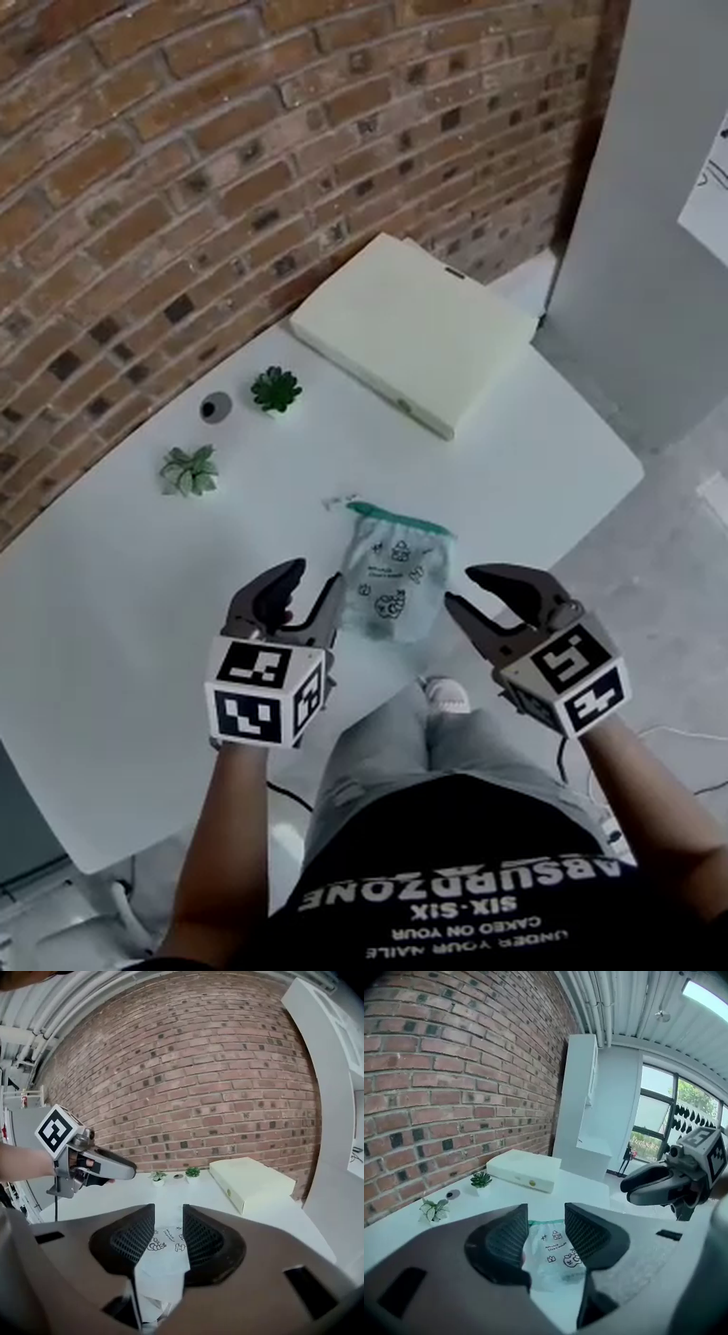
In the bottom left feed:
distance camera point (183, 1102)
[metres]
approximately 0.575 metres
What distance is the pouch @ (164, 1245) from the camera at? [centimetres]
approximately 19.4 centimetres
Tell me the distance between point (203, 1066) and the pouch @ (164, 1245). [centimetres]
approximately 77.3 centimetres
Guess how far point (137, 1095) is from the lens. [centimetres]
approximately 59.3 centimetres
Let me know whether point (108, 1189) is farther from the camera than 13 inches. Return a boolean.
true
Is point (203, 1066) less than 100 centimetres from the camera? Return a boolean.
true
